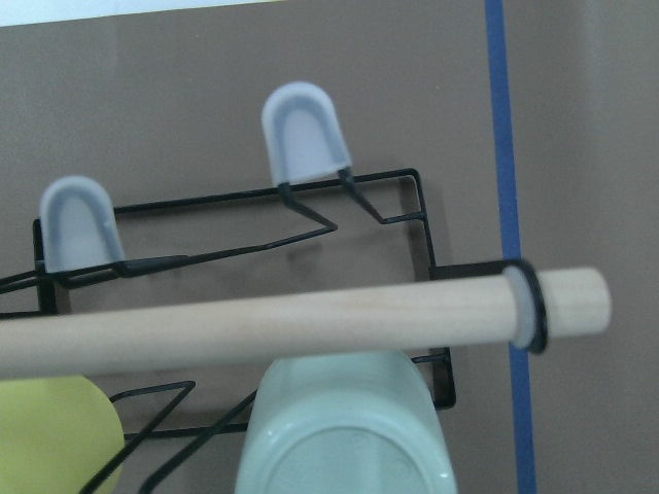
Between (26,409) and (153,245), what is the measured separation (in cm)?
13.4

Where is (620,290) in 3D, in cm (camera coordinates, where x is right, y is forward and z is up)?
(16.1, 26.4, -2.3)

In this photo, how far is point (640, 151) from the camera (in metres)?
0.27

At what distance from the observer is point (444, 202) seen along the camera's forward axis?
0.28m

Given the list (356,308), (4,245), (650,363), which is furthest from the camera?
(4,245)

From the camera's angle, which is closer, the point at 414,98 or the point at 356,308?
the point at 356,308

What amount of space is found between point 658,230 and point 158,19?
0.32 m

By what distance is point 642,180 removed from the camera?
0.27 meters

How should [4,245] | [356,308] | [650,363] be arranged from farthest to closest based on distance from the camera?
[4,245] → [650,363] → [356,308]

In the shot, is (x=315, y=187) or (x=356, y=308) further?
(x=315, y=187)

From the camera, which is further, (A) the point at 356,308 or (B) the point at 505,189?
(B) the point at 505,189

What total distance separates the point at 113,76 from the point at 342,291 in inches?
10.42

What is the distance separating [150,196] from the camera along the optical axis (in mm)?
290

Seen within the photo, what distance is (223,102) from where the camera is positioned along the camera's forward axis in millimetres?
290

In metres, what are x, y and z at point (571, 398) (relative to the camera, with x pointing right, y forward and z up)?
(0.134, 0.263, -0.083)

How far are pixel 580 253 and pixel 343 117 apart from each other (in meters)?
0.15

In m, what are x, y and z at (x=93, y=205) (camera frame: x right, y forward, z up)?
(-0.063, 0.128, 0.012)

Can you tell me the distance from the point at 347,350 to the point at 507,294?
0.04 meters

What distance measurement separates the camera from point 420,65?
0.921 ft

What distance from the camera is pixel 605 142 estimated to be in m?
0.27

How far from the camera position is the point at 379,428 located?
0.392ft

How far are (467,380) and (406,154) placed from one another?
0.13m

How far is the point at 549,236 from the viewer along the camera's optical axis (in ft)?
0.88
